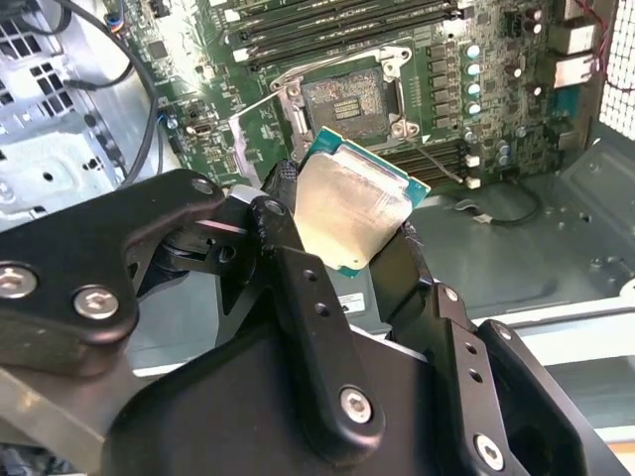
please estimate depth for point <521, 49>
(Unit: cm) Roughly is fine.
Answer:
27 centimeters
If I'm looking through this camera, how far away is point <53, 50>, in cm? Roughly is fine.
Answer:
29 centimeters
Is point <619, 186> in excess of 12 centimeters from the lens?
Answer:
Yes
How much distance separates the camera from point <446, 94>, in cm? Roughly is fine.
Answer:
28 centimeters
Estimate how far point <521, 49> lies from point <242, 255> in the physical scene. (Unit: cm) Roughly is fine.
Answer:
27 centimeters
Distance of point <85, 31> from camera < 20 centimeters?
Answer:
No
